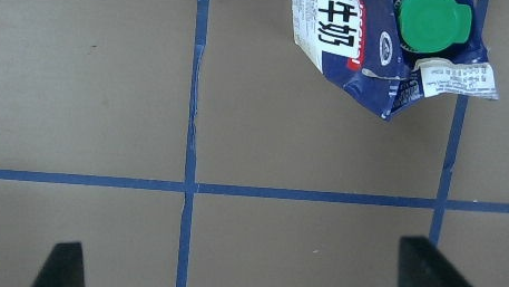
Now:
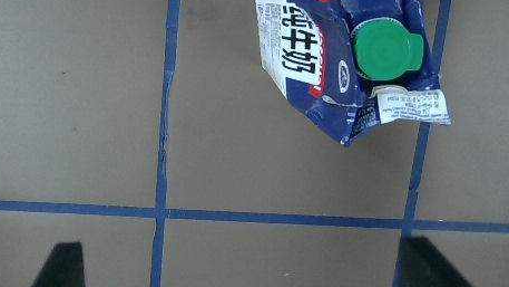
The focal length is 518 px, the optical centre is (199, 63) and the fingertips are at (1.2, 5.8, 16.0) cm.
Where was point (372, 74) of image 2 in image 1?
[416, 46]
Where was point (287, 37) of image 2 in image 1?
[324, 9]
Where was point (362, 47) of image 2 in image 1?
[406, 18]
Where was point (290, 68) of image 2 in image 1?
[326, 41]
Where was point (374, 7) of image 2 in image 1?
out of view
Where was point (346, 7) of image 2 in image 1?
out of view
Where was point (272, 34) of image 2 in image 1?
[307, 6]
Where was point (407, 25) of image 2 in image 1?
out of view
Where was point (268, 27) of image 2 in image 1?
[303, 0]
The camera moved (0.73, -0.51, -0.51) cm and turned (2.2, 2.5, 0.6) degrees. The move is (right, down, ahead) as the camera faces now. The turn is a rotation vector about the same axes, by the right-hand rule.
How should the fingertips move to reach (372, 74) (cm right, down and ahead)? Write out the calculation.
Match in image 1: (416, 46)
Lens distortion: small
Corrected for the turn = (416, 46) rotated by (-2.2, -2.5, -0.6) degrees = (390, 64)
Parallax in x = 390 − 372 = 18 px
Pixels from centre = 390 − 199 = 191 px
Depth = (focal length × move right − pixels from centre × move ahead) / parallax = (518 × 0.73 − 191 × (-0.51)) / 18 = (378.14 − (-97.41)) / 18 = 475.55 / 18 = 26.4 cm
Right of the camera = (x − centre x) × depth / focal length = (372 − 199) × 26.4 / 518 = 8.8 cm
Down from the camera = (y − centre y) × depth / focal length = (74 − 63) × 26.4 / 518 = 0.6 cm
Offset = (right, down, depth) − fingertips = (8.8, 0.6, 26.4) − (1.2, 5.8, 16.0) = (7.6, -5.2, 10.4) cm
Between the fingers? no
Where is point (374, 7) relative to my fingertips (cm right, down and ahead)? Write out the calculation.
Match in image 1: out of view, so can't triangulate
Estimated depth ≈ 27.4 cm
Right of the camera = (x − centre x) × depth / focal length = (374 − 199) × 27.4 / 518 = 9.3 cm
Down from the camera = (y − centre y) × depth / focal length = (7 − 63) × 27.4 / 518 = -3.0 cm
Offset = (right, down, depth) − fingertips = (9.3, -3.0, 27.4) − (1.2, 5.8, 16.0) = (8.1, -8.8, 11.4) cm
Between the fingers? no
